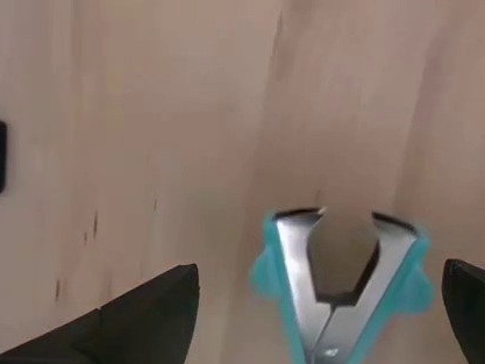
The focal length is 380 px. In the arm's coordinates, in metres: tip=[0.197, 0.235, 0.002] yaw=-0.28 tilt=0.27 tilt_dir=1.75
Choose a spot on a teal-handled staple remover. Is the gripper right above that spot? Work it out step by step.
Teal-handled staple remover: pixel (329, 344)
Spot straight below the gripper: (326, 265)
Error right in the picture ≈ 0.001 m
Error up in the picture ≈ -0.022 m
Picture right, in the arm's axes = (cos(yaw), sin(yaw)) = (cos(-0.28), sin(-0.28)) = (0.961, -0.276)
Picture up, in the arm's axes = (-sin(yaw), cos(yaw)) = (0.276, 0.961)
Move = error right × picture right + error up × picture up = 0.001 × (0.961, -0.276) + (-0.022) × (0.276, 0.961) = (-0.005, -0.021) m
Goal = tip + move = (0.197, 0.235) + (-0.005, -0.021) = (0.192, 0.214) m
Distance to move = √((-0.005)² + (-0.021)²) = 0.022 m
Lined up (within 0.02 m)? 0.022 ≥ 0.02, so no
